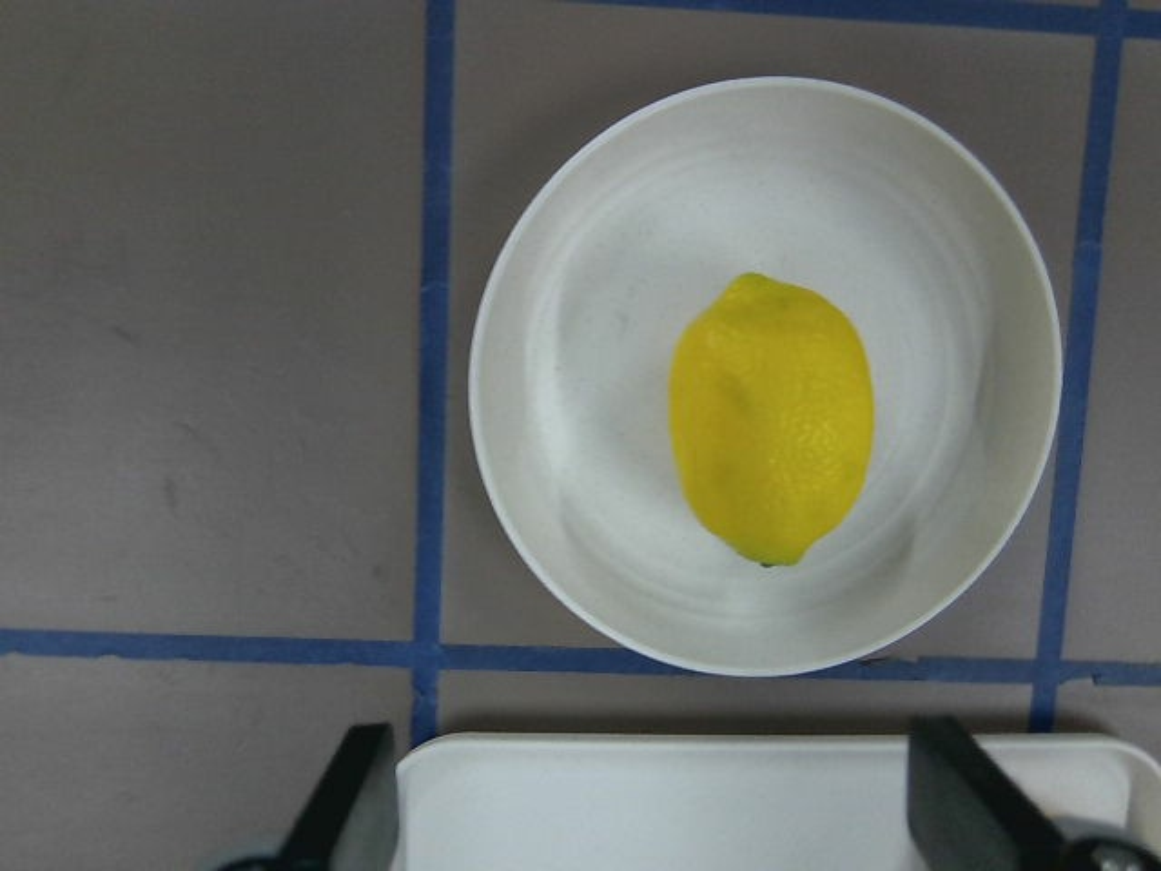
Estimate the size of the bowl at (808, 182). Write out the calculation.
Real size ~ 19.8 cm
Opposite edges: (765, 78), (765, 674)
Size in the image = 674 - 78 = 596 px
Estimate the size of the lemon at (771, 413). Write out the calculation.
Real size ~ 8.7 cm
Opposite edges: (771, 280), (771, 563)
Size in the image = 563 - 280 = 283 px
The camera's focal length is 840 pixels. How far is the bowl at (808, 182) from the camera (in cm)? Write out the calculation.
Depth = focal length * real size / size in the image = 840 * 19.8 / 596 = 27.9 cm
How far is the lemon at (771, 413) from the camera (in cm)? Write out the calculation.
Depth = focal length * real size / size in the image = 840 * 8.7 / 283 = 25.8 cm
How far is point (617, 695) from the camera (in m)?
0.321
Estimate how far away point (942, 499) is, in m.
0.304
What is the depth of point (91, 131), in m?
0.286
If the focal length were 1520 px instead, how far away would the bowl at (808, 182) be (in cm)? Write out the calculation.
Depth = focal length * real size / size in the image = 1520 * 19.8 / 596 = 50.5 cm
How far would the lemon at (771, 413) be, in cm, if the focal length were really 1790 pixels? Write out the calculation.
Depth = focal length * real size / size in the image = 1790 * 8.7 / 283 = 55.0 cm
